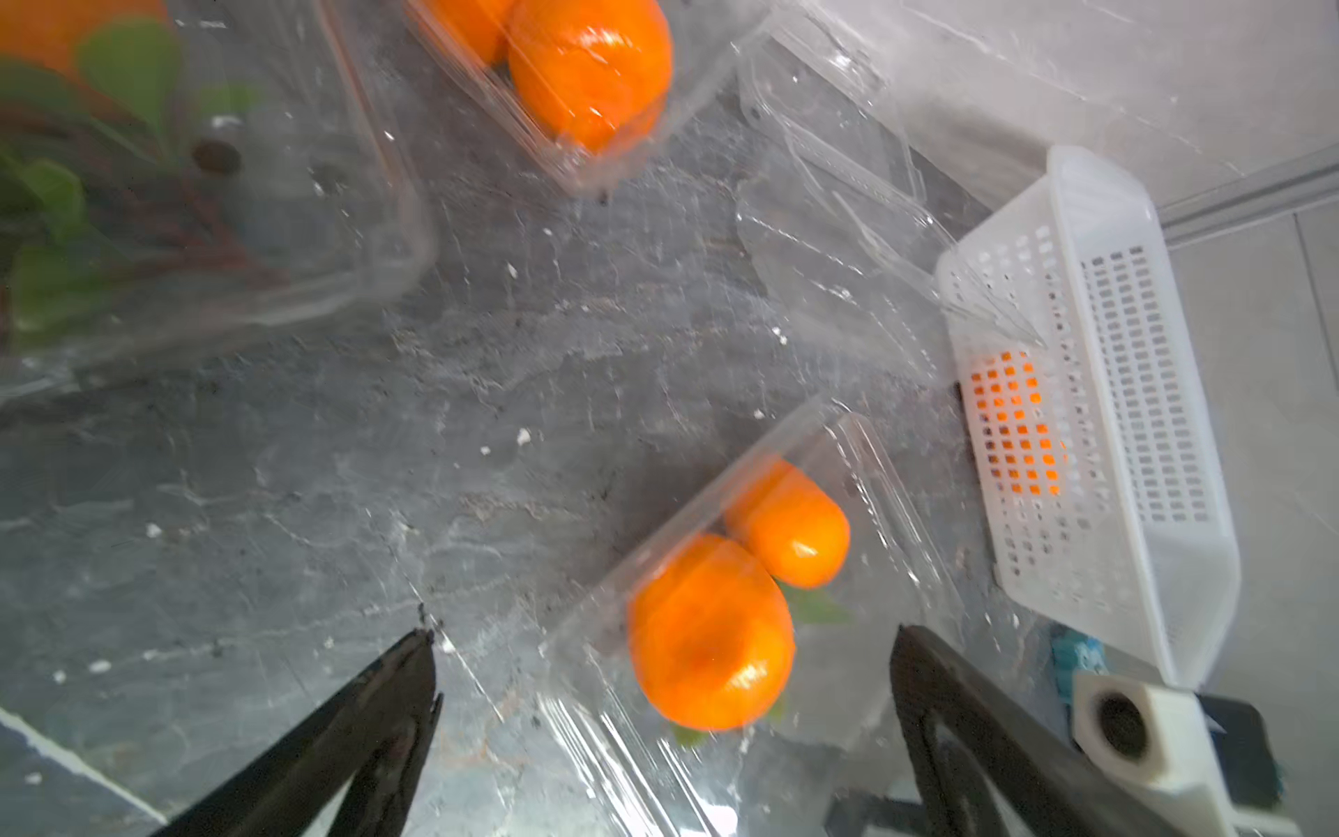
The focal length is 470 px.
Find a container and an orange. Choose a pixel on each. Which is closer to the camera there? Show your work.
Container: pixel (755, 777), depth ≈ 23.7 cm
Orange: pixel (708, 614), depth ≈ 17.2 cm
Compare the depths: 17.2 < 23.7
Answer: orange
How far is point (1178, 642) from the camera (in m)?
0.331
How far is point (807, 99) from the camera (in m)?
0.348
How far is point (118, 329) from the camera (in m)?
0.140
